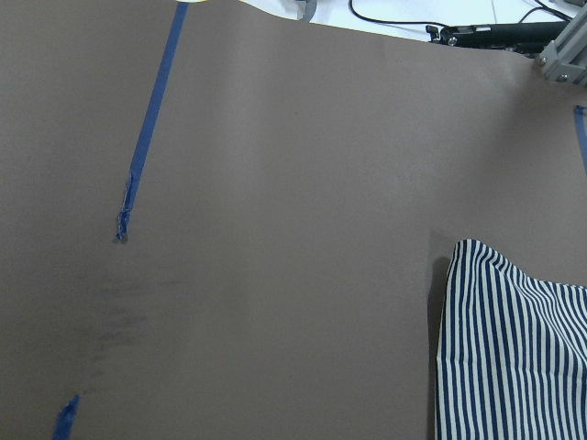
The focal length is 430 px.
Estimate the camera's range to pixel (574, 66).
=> Depth: 41.3 centimeters.
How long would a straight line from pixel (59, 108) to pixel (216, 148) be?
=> approx 13.4 centimeters
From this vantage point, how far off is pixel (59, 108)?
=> It's 35.1 centimeters away.
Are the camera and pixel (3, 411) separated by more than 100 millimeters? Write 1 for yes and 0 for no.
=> 1
